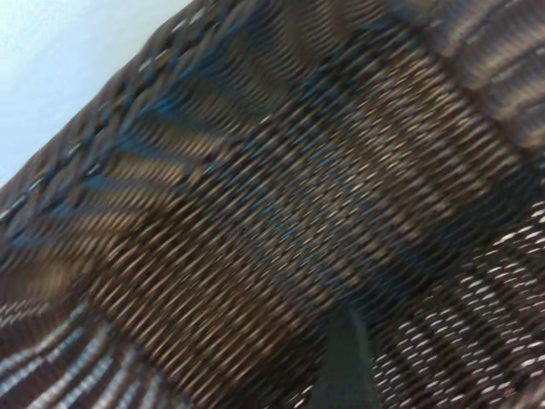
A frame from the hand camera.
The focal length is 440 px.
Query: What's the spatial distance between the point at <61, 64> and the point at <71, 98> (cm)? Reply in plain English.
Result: The point at <61, 64> and the point at <71, 98> are 1.9 centimeters apart.
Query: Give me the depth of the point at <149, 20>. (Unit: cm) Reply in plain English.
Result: The camera is separated from the point at <149, 20> by 23.4 centimeters.
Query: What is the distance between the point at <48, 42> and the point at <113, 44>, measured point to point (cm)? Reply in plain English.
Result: The direct distance between the point at <48, 42> and the point at <113, 44> works out to 3.5 centimeters.
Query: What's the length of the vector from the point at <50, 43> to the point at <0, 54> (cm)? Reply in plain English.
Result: Measured point to point, the point at <50, 43> and the point at <0, 54> are 2.9 centimeters apart.
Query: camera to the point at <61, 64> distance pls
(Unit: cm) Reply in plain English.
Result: Along the camera's viewing axis, the point at <61, 64> is 24.1 centimeters out.
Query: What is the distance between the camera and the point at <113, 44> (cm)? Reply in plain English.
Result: The z-distance from the camera to the point at <113, 44> is 23.8 centimeters.
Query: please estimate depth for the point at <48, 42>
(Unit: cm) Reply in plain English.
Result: The point at <48, 42> has a depth from the camera of 23.9 centimeters.
